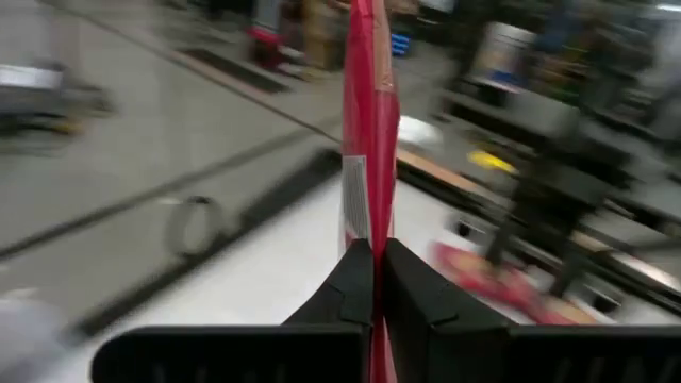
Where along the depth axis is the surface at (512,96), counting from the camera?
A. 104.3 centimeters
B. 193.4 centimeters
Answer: A
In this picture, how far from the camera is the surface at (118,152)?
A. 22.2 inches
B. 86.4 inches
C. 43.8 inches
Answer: B
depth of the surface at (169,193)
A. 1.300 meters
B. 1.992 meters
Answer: B
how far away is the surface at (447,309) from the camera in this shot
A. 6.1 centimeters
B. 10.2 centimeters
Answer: A
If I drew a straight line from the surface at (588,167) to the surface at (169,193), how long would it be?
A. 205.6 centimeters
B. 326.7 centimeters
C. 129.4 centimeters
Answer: A
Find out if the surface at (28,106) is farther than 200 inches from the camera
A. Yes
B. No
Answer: B
